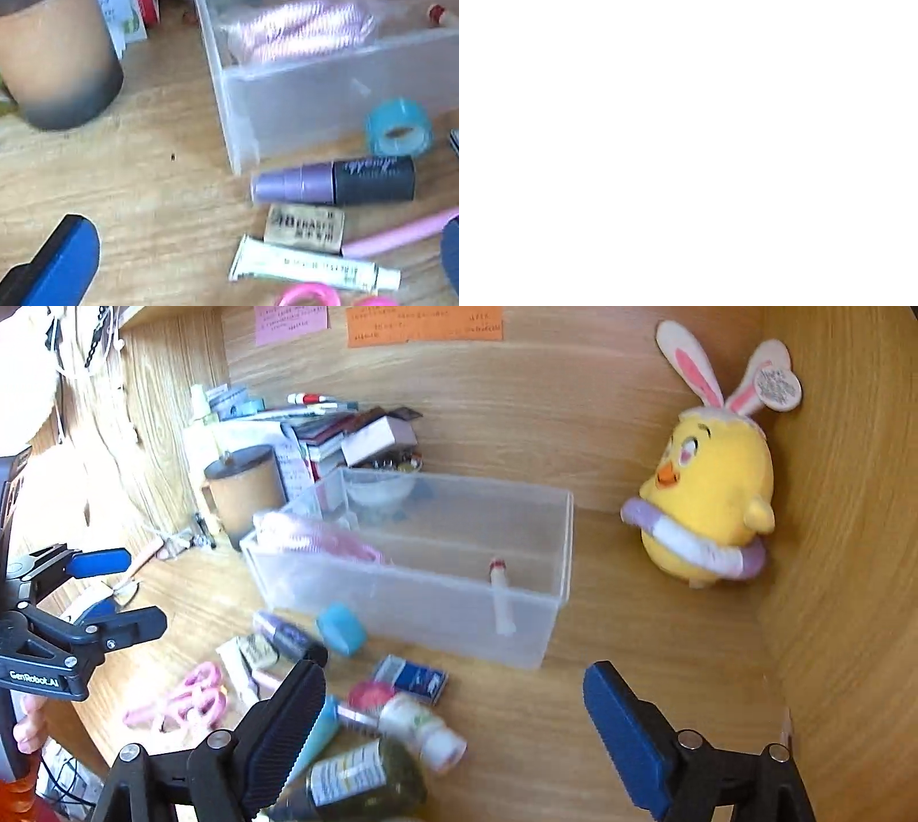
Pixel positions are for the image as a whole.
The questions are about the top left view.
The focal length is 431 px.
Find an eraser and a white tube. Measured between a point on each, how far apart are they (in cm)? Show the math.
Eraser: pixel (304, 226), depth ≈ 21.5 cm
White tube: pixel (312, 269), depth ≈ 19.5 cm
Gap across the image ≈ 1.6 cm
Depth gap = 21.5 - 19.5 = 2.0 cm
Total distance = √(gap across the image² + depth gap²) = √(1.6² + 2.0²) = 2.6 cm
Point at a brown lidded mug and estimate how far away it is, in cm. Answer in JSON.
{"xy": [43, 45], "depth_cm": 23.6}
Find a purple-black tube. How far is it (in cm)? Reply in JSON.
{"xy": [333, 182], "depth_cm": 22.0}
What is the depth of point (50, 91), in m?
0.26
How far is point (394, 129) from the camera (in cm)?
23.7
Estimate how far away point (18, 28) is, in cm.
22.1
